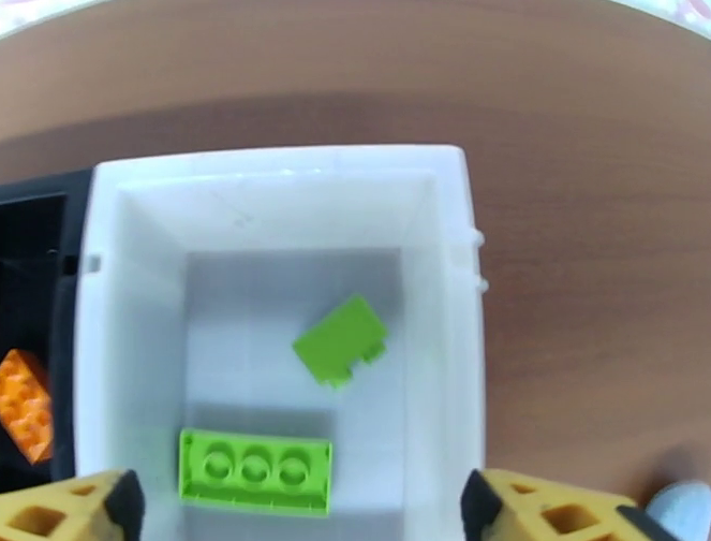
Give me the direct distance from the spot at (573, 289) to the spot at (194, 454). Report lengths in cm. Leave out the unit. 19.2
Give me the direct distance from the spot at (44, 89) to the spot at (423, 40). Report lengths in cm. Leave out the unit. 24.8
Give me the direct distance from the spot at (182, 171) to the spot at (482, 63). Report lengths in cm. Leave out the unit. 18.7
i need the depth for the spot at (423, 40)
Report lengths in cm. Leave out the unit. 23.6
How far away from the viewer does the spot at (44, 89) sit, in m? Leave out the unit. 0.227
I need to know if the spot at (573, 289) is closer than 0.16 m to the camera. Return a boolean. false
